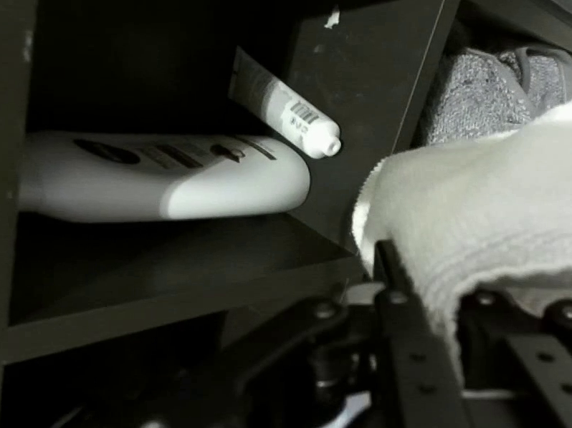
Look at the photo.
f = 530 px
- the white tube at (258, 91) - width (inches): 1.2
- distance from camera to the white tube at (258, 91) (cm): 40.9
